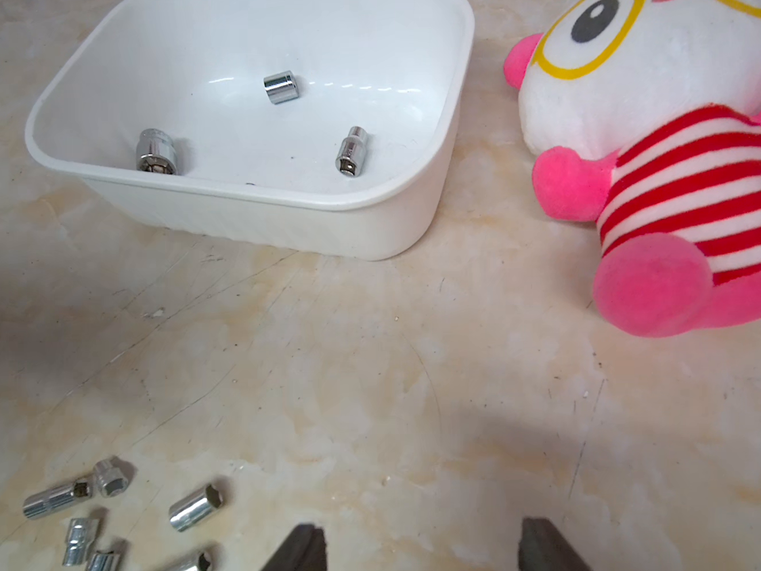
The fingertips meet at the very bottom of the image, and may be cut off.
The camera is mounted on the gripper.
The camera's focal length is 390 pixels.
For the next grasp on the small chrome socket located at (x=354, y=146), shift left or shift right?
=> Left
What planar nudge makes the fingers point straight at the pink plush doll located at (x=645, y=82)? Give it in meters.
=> Right 0.099 metres, up 0.104 metres
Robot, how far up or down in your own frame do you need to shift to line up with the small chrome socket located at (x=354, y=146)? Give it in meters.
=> Up 0.076 metres
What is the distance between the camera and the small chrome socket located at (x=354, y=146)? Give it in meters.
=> About 0.256 metres
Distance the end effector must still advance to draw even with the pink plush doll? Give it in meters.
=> About 0.134 metres
